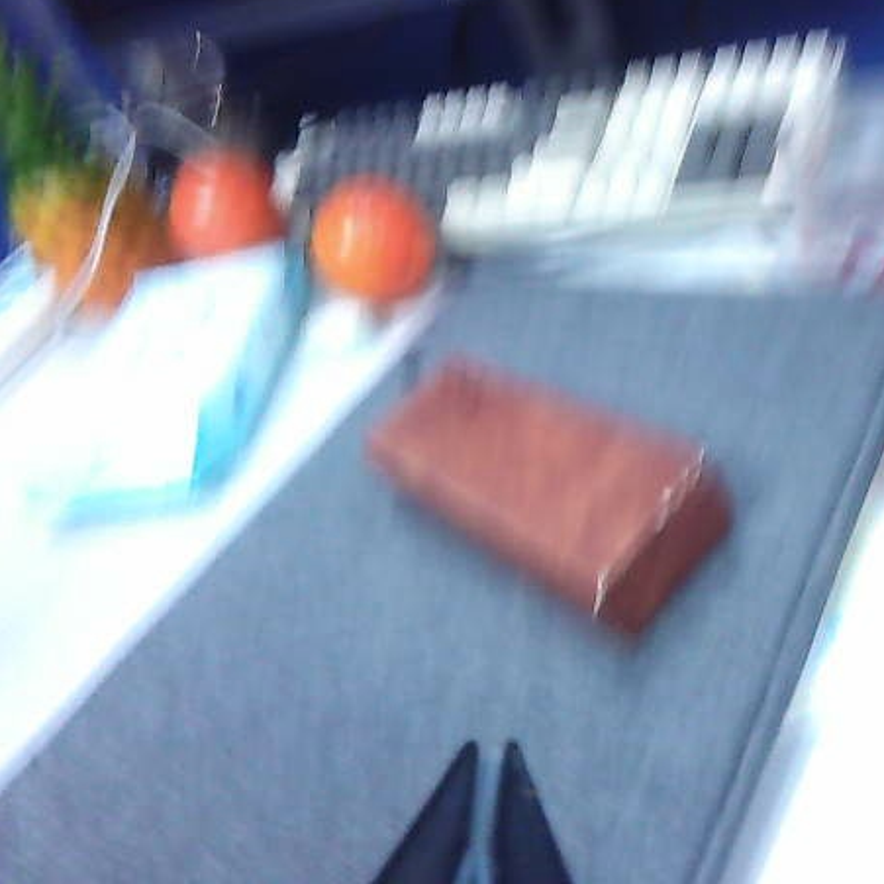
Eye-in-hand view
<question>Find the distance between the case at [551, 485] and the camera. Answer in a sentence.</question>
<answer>Seen from the camera, the case at [551, 485] lies at a depth of 325 mm.</answer>
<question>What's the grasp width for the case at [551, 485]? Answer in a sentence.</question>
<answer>The case at [551, 485] has a width of 67 mm.</answer>
